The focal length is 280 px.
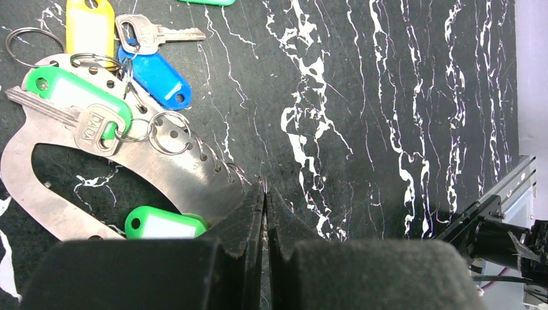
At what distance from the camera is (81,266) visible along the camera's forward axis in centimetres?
3.1

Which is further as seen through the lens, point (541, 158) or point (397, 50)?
point (541, 158)

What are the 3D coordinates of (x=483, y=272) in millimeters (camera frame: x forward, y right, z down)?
(463, 360, 192)

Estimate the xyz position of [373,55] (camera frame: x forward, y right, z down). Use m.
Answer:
(0.282, 0.106, -0.103)

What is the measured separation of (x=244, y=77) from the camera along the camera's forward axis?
20.4 centimetres

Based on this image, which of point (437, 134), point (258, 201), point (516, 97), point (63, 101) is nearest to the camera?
point (258, 201)

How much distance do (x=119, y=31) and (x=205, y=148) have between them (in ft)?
0.270

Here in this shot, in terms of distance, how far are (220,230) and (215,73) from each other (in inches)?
5.33

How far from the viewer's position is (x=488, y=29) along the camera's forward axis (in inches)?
16.88

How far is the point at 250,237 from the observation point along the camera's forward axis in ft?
0.258

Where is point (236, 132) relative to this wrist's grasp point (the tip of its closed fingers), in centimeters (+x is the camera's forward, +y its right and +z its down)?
(5.3, -2.1, -3.6)

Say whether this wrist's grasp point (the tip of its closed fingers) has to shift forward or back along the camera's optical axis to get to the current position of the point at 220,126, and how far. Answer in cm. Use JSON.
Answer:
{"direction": "forward", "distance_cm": 4.6}

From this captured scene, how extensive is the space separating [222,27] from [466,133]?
15.44 inches

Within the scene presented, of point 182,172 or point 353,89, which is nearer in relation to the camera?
point 182,172

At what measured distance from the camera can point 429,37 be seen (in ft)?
1.106

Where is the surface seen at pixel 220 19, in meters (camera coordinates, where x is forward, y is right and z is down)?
(0.191, -0.034, -0.095)

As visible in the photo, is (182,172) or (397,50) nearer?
(182,172)

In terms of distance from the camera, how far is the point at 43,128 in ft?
0.451

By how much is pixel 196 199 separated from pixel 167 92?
67mm

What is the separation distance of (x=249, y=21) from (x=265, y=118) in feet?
0.234

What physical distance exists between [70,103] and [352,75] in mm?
226

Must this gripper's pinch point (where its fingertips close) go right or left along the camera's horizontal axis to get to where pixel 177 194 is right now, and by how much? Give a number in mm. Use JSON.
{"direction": "left", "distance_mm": 49}

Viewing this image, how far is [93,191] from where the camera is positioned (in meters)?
0.156

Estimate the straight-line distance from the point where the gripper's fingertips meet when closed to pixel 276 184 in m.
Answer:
0.077

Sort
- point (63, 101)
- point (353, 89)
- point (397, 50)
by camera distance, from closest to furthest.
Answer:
point (63, 101)
point (353, 89)
point (397, 50)

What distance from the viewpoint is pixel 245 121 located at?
207mm

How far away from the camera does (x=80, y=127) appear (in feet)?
0.457
